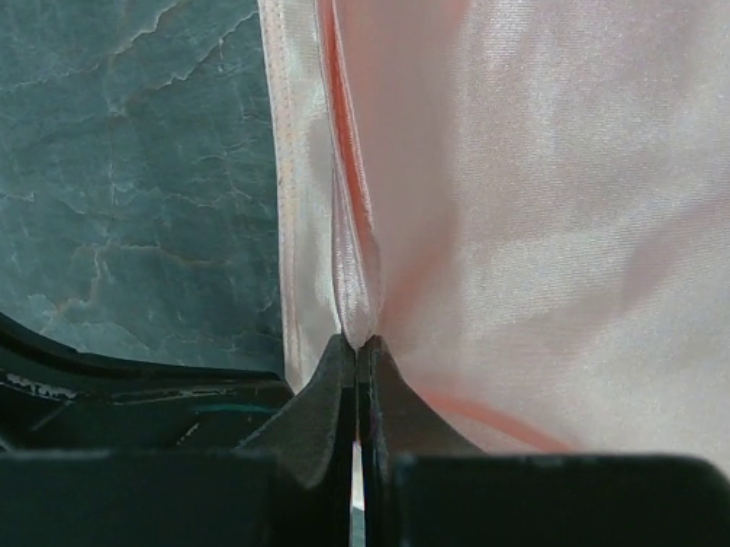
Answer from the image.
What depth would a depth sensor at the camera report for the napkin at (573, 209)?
It's roughly 16 centimetres from the lens.

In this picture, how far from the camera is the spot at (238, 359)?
About 26 centimetres from the camera.

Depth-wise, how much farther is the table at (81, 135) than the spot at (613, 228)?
The gap is 11 centimetres.

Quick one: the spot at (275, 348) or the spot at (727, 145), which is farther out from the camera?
The farther one is the spot at (275, 348).

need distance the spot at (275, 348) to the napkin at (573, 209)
My estimate is 14 centimetres.

